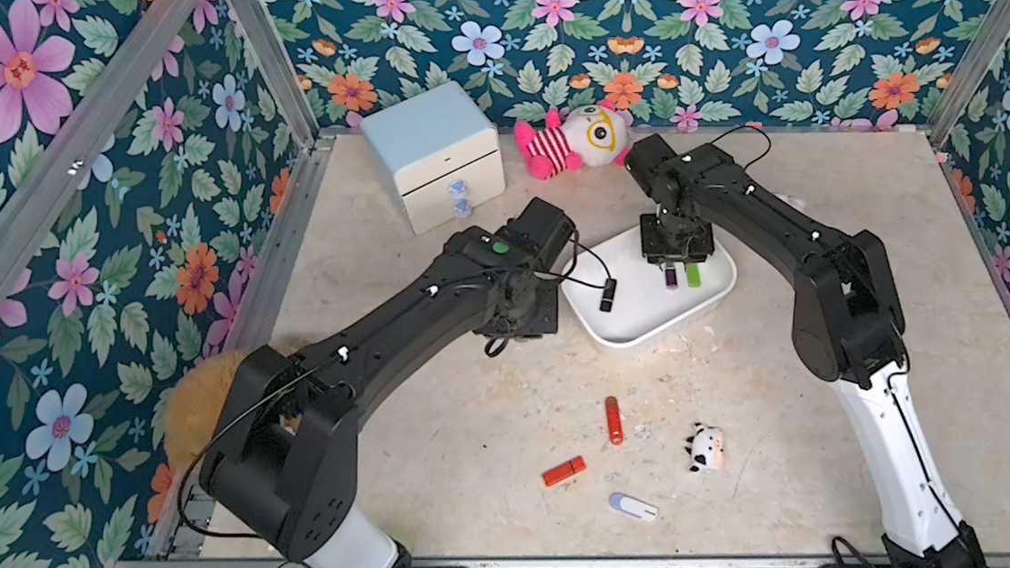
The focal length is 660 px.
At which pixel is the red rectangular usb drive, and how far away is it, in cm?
(574, 466), 84.8 cm
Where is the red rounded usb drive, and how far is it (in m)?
(612, 404), 0.901 m
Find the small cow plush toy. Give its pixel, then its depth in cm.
(705, 444), 84.6 cm
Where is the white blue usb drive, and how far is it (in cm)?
(619, 499), 82.3 cm
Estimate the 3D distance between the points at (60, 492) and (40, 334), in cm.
18.0
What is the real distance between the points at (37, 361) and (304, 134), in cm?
62.7
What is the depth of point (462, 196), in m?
1.054
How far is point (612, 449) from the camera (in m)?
0.865
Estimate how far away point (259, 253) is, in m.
1.114
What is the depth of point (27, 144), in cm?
66.7
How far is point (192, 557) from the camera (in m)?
0.803
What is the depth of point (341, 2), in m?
1.055
